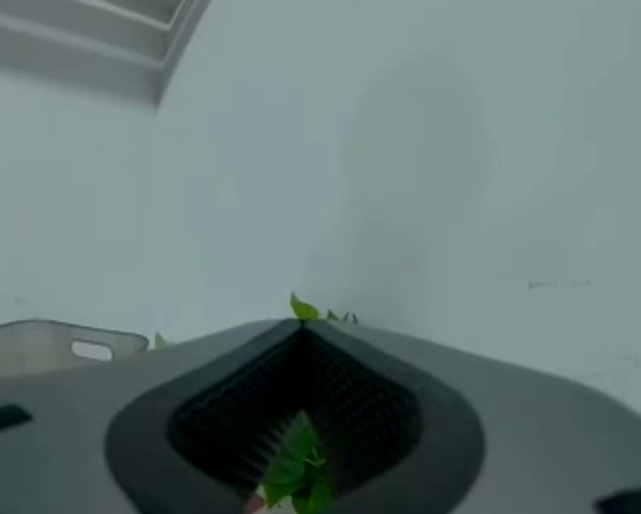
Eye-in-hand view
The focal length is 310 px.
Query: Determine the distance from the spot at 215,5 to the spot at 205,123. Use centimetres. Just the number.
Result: 39.1
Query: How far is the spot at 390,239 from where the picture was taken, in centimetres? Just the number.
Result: 42.3
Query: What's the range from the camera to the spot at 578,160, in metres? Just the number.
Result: 0.271
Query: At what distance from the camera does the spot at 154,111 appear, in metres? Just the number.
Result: 0.931
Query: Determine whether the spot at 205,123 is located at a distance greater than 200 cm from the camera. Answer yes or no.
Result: no
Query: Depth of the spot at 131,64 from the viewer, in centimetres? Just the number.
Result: 84.0
